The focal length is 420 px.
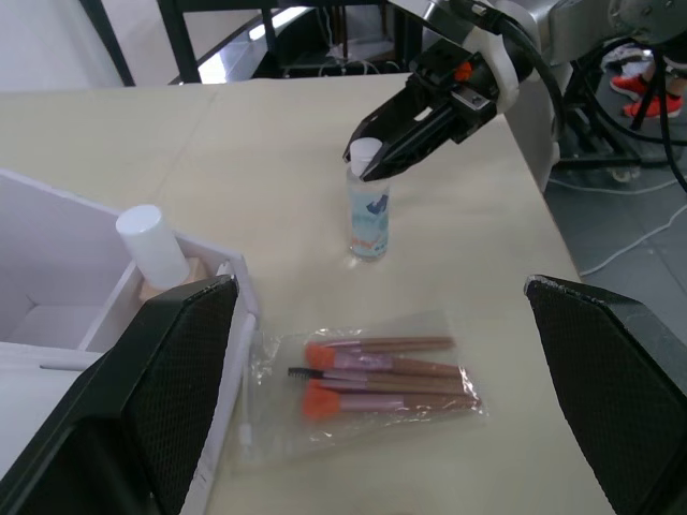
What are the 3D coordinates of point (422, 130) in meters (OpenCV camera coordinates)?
(0.057, -0.084, 0.288)

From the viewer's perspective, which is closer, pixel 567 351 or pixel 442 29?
pixel 567 351

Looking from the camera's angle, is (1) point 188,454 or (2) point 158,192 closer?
(1) point 188,454

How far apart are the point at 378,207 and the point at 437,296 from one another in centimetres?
8.2

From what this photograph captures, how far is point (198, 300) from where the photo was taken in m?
0.078

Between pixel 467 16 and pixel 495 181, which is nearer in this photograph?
pixel 467 16

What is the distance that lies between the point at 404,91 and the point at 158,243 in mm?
206

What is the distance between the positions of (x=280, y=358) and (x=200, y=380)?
225mm

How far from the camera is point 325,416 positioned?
0.852ft

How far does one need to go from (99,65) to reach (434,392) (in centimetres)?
124.7

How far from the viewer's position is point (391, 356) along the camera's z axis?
285 millimetres

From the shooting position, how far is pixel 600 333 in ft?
0.241

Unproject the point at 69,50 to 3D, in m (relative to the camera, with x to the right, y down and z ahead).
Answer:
(-0.643, -0.484, 1.014)

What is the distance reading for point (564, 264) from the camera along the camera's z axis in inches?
13.22

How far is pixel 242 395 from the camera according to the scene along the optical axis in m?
0.278

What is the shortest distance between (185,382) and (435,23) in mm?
290

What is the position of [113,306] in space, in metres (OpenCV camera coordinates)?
(-0.111, 0.026, 0.209)

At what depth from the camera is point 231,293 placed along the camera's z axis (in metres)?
0.096

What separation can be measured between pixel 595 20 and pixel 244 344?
1.087 feet

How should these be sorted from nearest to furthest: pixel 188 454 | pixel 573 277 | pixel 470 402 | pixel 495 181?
pixel 188 454, pixel 470 402, pixel 573 277, pixel 495 181

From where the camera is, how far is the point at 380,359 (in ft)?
0.924

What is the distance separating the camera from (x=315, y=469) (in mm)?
239

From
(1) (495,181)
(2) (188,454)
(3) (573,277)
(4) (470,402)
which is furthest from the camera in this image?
(1) (495,181)
